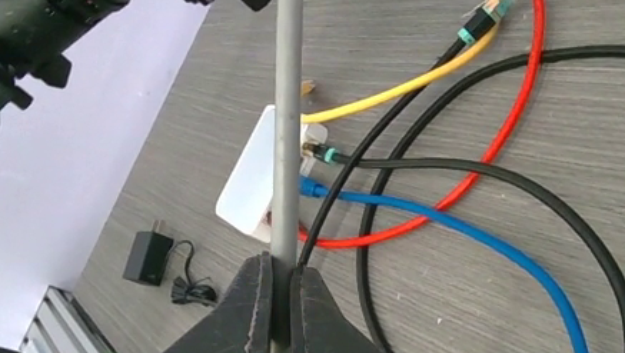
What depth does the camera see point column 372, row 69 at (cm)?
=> 48.2 cm
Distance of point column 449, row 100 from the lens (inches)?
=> 16.0 in
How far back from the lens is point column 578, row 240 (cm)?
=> 30.7 cm
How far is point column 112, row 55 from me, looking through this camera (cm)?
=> 78.3 cm
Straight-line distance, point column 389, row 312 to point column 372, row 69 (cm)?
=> 19.7 cm
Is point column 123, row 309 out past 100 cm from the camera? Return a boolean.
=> false
